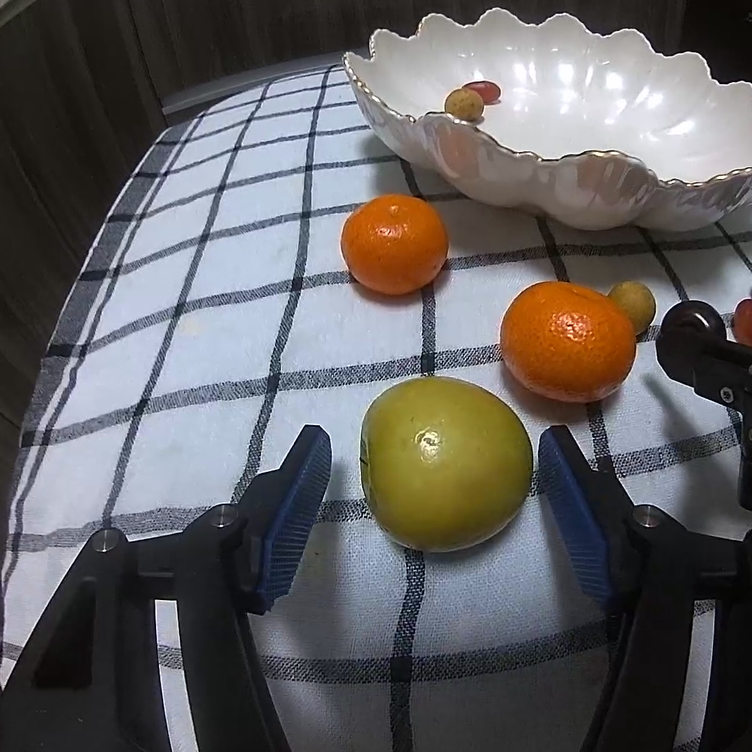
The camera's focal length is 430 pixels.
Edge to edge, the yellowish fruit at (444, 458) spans 4.3 centimeters.
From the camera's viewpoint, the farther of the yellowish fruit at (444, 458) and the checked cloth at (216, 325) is the checked cloth.
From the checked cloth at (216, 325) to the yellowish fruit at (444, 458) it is 13.2 centimeters.
